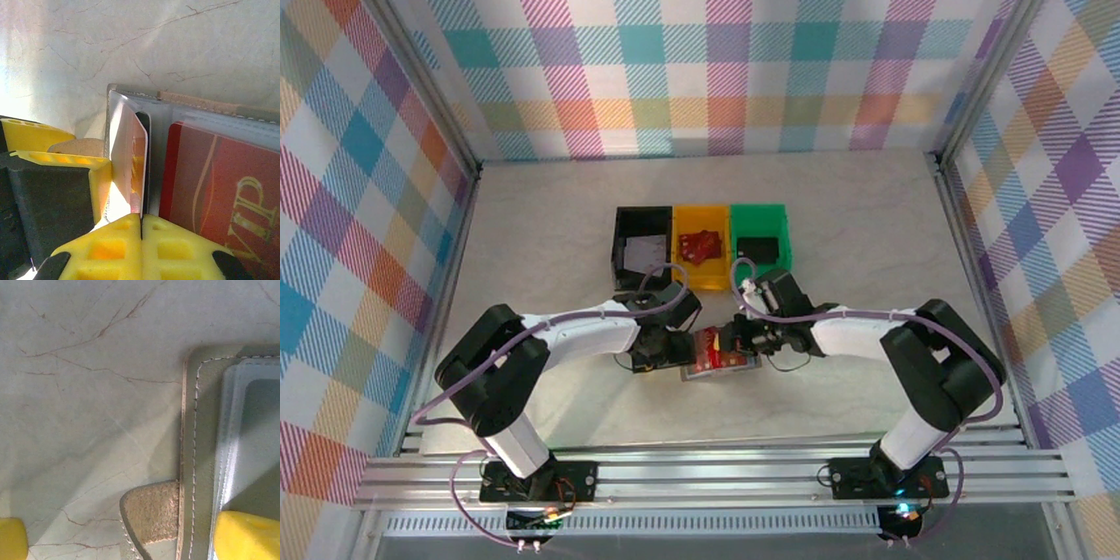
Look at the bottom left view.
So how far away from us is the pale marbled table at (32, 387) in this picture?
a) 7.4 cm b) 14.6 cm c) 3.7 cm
a
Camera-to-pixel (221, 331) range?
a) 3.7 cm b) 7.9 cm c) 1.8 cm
b
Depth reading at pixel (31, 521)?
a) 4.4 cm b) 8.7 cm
b
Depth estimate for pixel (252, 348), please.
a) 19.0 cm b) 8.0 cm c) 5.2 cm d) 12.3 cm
b
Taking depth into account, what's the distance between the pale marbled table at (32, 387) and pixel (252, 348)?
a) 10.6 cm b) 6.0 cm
b
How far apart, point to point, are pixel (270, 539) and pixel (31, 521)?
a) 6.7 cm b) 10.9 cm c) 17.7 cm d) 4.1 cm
a
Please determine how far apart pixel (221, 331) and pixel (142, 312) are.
2.3 cm
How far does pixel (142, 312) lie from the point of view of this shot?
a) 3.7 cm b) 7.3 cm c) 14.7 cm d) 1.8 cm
b
